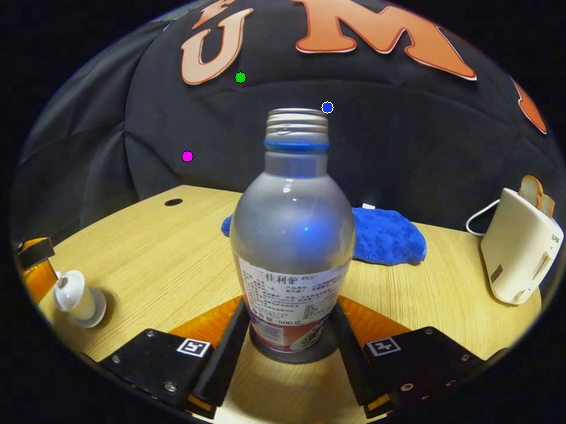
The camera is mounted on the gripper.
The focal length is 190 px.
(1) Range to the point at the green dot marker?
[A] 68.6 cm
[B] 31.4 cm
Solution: B
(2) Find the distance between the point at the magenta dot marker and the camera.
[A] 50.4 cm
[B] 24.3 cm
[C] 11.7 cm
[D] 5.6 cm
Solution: A
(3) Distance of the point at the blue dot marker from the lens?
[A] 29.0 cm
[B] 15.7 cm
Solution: A
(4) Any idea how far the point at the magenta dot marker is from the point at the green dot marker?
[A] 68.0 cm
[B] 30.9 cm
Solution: B
